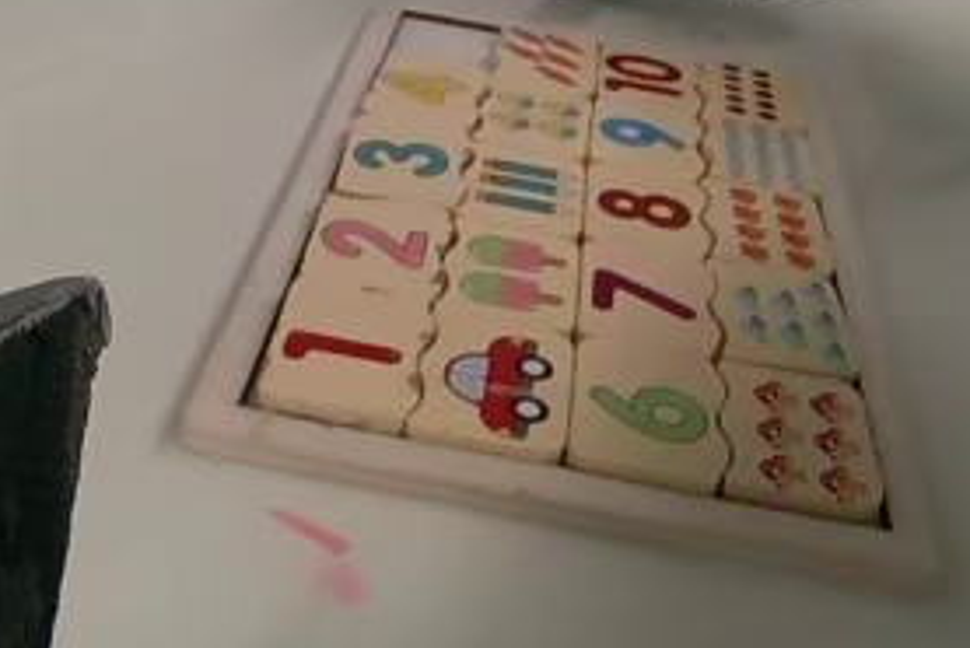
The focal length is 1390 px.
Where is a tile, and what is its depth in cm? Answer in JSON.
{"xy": [800, 436], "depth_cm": 24.9}
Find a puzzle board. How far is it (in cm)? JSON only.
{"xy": [558, 281], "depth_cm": 28.0}
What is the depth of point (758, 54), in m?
0.409
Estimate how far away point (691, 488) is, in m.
0.234
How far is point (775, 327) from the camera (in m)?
0.279
